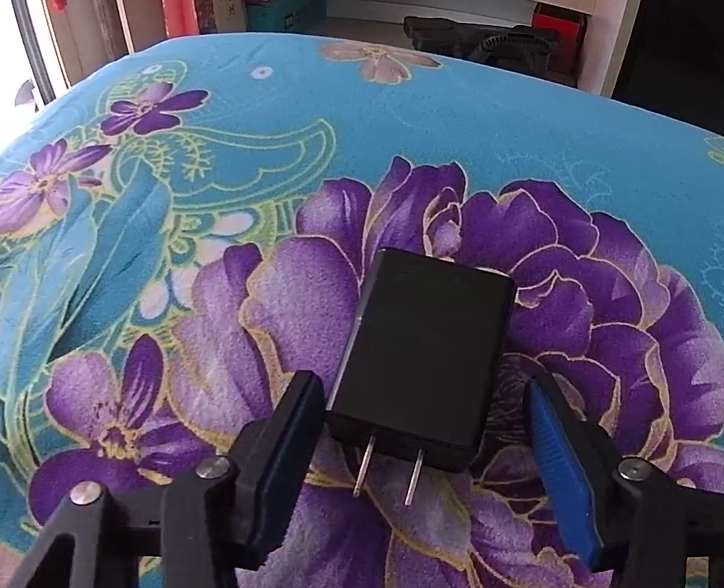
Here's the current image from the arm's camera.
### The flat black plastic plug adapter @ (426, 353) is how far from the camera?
0.110 m

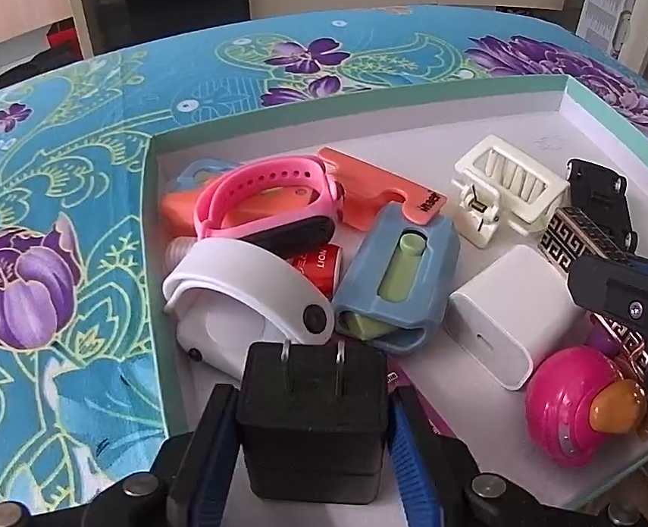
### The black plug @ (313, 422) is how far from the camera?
0.106 m

